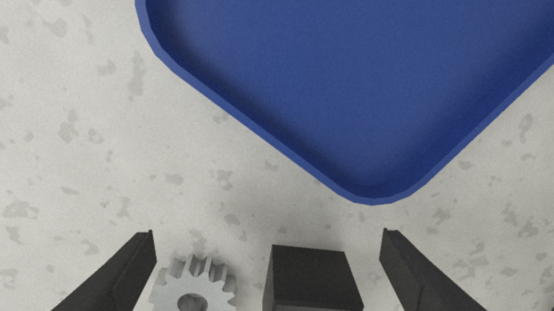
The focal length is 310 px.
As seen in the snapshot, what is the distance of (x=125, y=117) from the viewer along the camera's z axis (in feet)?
0.380

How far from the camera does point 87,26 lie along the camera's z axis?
10.4 centimetres

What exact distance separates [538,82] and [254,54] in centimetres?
10.7

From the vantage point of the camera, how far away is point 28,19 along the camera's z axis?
10.3cm

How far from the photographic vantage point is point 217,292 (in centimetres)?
13.4

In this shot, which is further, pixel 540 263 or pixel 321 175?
pixel 540 263

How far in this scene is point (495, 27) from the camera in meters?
0.106

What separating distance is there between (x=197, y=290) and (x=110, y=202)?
0.052 m

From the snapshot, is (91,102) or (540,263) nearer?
(91,102)

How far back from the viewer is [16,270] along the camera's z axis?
139 millimetres

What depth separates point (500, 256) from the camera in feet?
0.480

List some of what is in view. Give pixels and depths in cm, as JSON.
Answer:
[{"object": "cube", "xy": [309, 281], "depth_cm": 12.0}, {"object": "gear", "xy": [195, 282], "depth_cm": 13.2}]

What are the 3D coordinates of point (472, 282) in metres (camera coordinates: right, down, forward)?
(0.095, 0.062, 0.151)

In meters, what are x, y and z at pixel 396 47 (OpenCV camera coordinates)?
(0.041, -0.037, 0.107)

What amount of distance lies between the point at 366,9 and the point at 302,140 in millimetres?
49

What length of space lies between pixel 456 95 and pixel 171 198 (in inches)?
4.62

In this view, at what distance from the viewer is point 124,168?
0.123 meters
